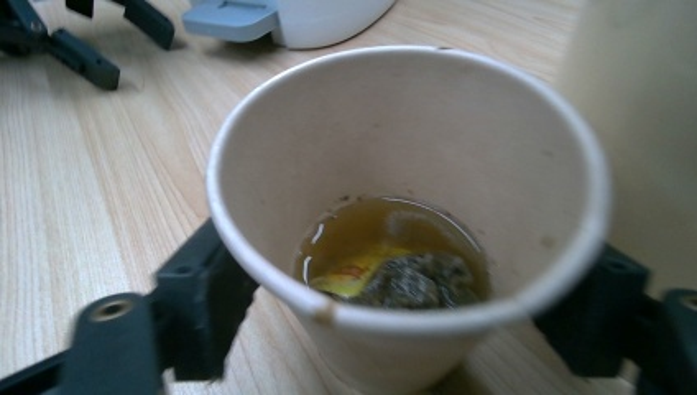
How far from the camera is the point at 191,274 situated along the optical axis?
0.200ft

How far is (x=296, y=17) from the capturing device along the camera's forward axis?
9.96 inches

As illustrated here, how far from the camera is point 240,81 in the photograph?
25.0cm

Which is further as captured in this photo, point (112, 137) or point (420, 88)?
point (112, 137)

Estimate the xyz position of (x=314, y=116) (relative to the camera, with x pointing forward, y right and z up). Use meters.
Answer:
(0.085, -0.008, 0.019)

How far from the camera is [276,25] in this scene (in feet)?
0.851

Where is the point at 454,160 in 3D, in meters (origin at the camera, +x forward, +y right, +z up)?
(0.091, 0.027, 0.009)

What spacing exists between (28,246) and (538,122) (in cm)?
20.8

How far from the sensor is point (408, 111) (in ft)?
0.290

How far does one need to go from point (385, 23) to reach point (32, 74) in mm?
285

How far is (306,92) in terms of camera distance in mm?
81

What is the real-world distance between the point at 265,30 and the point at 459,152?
0.212m

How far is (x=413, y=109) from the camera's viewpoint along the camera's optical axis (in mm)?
88

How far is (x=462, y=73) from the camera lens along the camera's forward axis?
0.078m

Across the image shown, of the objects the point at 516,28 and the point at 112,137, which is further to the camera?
the point at 516,28

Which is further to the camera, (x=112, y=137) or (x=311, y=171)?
(x=112, y=137)

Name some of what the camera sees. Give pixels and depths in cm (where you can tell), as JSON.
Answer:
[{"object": "soaked tea bag", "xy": [403, 275]}, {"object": "cup", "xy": [411, 204], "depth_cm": 10.3}]

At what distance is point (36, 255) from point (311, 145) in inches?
5.98
